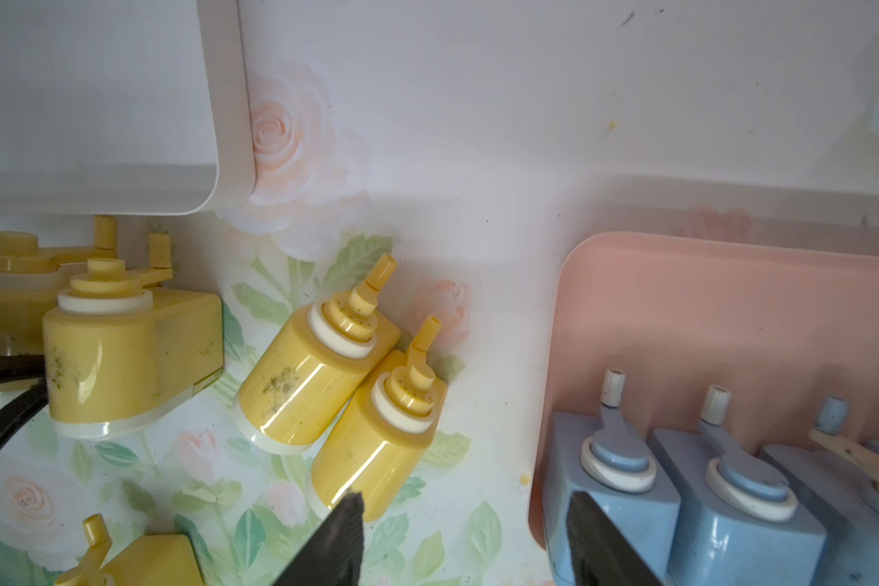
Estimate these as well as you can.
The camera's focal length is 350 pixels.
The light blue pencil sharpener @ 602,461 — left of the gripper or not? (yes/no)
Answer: No
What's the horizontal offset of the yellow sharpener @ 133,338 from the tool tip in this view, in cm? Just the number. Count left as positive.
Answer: 18.1
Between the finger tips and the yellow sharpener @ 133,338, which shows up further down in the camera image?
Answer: The finger tips
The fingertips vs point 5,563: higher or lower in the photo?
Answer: Higher
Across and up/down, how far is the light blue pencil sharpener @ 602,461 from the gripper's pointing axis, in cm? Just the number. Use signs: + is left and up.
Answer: -6.5, -5.2
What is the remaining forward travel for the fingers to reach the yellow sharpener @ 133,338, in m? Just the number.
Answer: 0.099
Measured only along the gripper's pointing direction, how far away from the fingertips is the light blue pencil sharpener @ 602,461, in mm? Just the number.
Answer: 60
